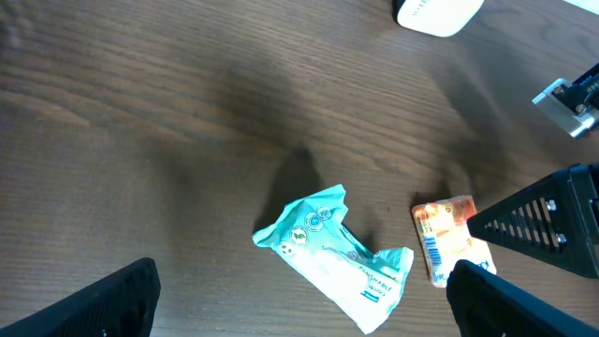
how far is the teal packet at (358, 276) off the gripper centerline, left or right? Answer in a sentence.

Compared with the fingertips, the teal packet sits off to the side by 0.040 meters right.

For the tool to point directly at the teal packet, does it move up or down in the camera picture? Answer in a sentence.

To be aimed dead at the teal packet, I should move in my camera view down.

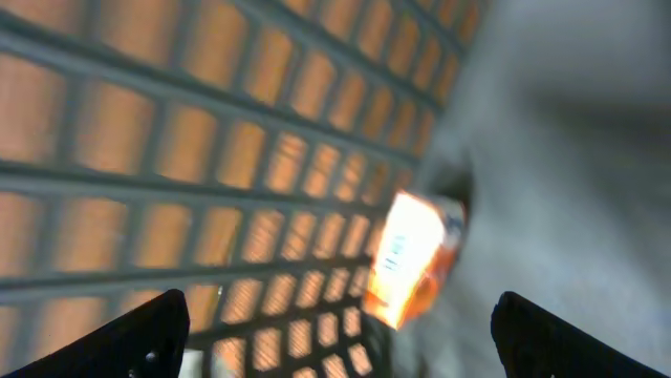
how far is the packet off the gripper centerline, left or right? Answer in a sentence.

Compared with the fingertips, the packet sits off to the side by 0.040 meters right.

